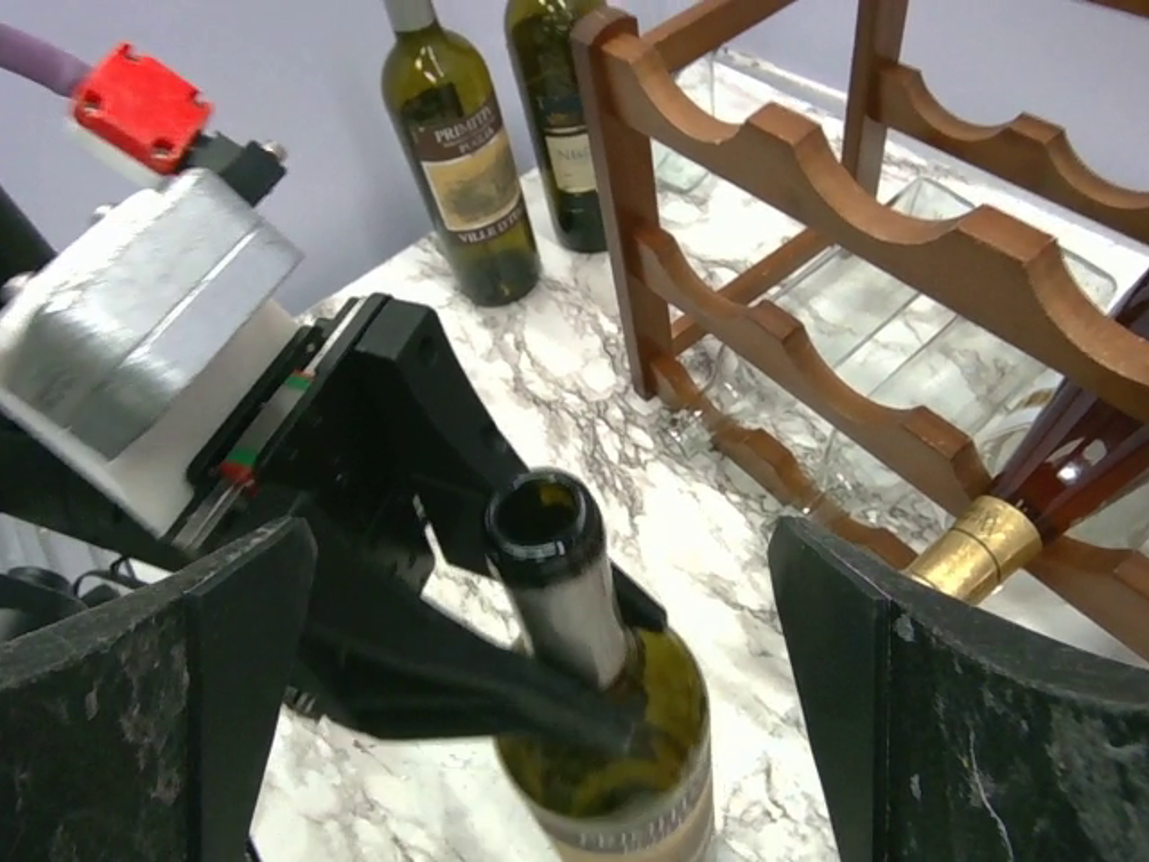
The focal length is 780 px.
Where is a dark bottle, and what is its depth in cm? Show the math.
Position in the image: (437, 85)
Edges: (409, 164), (505, 132)
Apparent span = √((505 − 409)² + (164 − 132)²) = 101 px
True span ≈ 6.9 cm
Depth = focal length × true span ÷ apparent span = 780 × 6.9 ÷ 101 = 53.3 cm
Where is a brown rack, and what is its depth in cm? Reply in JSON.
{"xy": [982, 261], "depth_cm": 25.1}
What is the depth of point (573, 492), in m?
0.19
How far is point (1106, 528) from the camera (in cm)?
31.7
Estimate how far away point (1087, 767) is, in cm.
6.0
